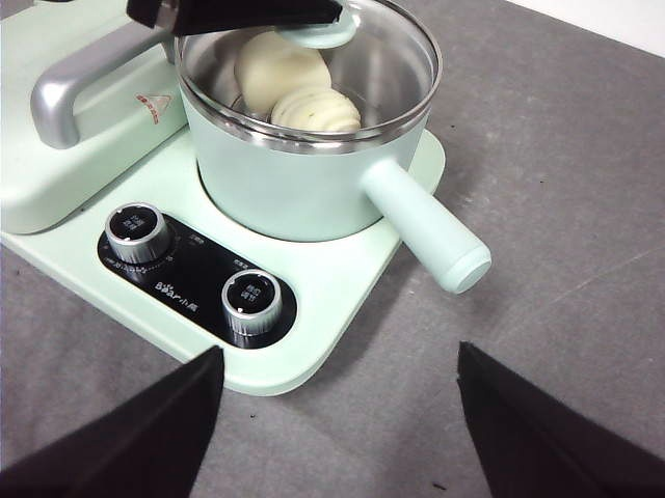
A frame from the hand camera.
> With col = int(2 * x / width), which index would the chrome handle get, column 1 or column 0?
Column 0.
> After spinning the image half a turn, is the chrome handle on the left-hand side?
No.
